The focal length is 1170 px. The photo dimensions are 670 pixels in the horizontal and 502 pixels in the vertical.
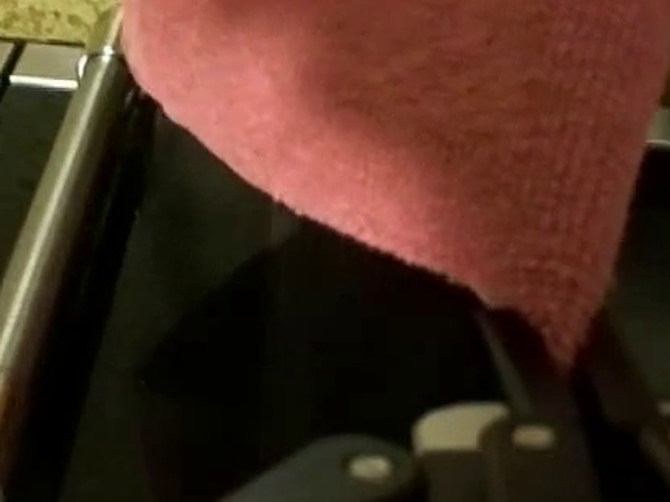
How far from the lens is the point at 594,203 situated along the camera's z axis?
16.3 centimetres

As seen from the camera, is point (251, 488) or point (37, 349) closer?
point (251, 488)

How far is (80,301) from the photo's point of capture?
0.327 meters

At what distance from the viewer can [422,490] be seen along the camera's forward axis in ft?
0.401

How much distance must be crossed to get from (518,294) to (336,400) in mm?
161

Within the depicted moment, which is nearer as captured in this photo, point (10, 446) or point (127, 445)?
point (10, 446)

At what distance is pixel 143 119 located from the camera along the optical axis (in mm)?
396

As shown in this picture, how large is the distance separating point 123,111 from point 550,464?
27.7 cm

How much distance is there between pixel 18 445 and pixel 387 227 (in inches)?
5.16

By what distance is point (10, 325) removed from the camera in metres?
0.280

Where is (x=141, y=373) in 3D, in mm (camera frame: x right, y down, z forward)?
(-53, 33, 319)

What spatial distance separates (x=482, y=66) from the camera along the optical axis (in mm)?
176

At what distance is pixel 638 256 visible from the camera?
390mm

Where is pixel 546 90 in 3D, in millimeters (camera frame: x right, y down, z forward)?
(31, -23, 172)

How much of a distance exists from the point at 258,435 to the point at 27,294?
2.72 inches

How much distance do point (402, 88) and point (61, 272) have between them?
15.0cm

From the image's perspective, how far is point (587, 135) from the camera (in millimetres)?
167

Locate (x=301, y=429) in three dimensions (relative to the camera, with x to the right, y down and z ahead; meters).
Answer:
(-0.009, 0.047, 0.309)

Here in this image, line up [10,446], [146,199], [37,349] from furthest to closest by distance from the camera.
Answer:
[146,199] > [37,349] > [10,446]

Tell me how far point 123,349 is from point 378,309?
7.5cm

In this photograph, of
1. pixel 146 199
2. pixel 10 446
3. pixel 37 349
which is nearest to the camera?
pixel 10 446

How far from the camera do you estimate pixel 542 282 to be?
0.161 meters
